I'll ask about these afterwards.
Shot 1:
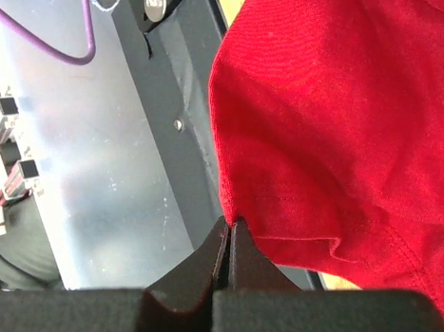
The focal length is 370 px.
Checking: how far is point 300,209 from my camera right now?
6.5 inches
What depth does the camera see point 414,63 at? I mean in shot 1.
6.6 inches
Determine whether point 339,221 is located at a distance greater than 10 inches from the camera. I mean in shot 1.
no
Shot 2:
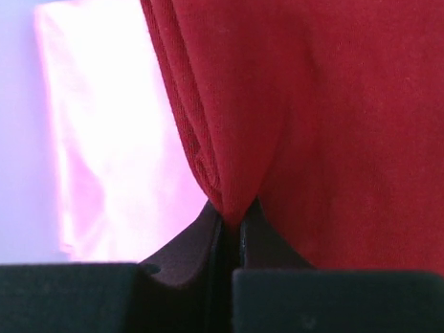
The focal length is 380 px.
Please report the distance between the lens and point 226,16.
5.0 inches
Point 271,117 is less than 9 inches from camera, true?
yes
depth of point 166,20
4.9 inches
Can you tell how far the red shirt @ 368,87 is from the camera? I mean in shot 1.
6.7 inches
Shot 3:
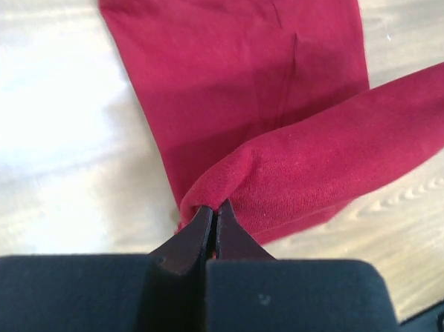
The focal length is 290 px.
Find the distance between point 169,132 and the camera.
9.8 inches
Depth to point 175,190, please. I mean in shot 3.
10.2 inches
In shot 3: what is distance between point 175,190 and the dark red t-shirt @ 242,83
4.5 inches
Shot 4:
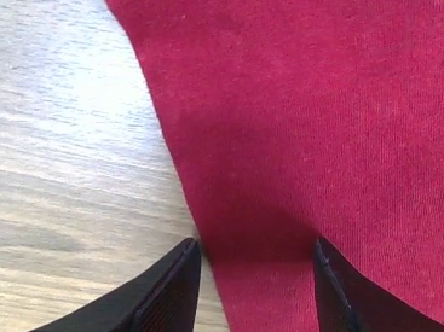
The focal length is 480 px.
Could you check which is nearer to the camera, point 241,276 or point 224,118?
point 224,118
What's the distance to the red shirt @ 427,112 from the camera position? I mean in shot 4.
5.2 inches
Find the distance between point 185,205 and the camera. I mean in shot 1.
13.7 inches
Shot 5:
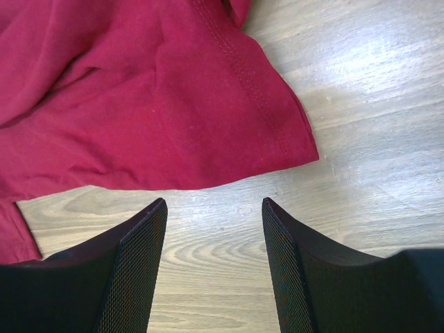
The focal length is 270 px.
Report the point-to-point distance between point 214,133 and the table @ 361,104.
4.1 inches
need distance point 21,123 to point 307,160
11.4 inches
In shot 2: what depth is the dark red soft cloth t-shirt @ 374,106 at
6.3 inches
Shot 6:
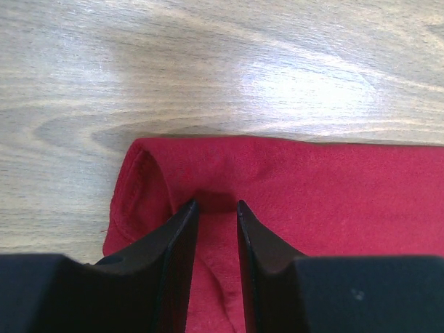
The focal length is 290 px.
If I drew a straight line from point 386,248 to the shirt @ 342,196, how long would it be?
2.3 inches
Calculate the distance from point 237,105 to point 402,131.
4.1 inches
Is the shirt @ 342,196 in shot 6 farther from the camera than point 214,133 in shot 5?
no
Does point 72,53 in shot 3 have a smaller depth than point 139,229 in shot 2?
yes
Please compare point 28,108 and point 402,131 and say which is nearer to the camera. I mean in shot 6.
point 28,108
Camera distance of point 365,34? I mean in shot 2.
6.3 inches
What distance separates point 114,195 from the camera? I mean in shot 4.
5.9 inches
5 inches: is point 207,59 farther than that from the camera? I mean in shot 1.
yes
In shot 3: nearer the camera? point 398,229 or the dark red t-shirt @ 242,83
the dark red t-shirt @ 242,83
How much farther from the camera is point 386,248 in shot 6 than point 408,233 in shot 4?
1.8 inches
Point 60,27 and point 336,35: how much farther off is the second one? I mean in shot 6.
1.0 inches
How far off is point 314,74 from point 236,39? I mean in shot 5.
2.3 inches
